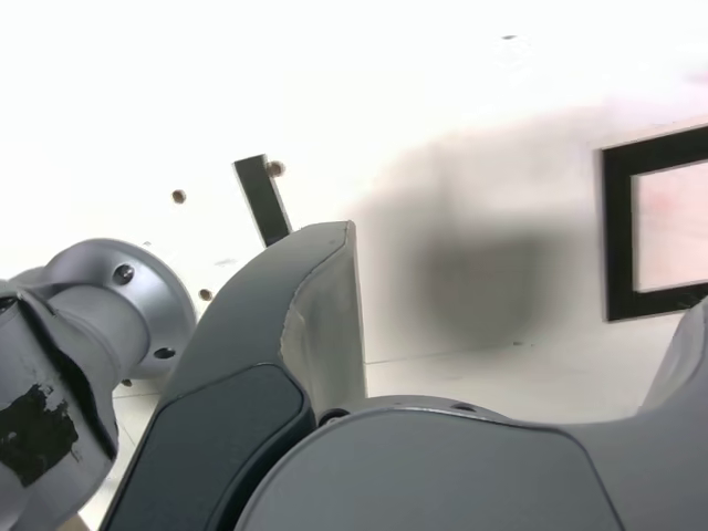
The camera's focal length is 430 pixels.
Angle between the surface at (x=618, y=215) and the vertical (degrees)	90
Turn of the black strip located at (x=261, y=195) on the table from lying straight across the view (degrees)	75
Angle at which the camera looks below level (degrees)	64
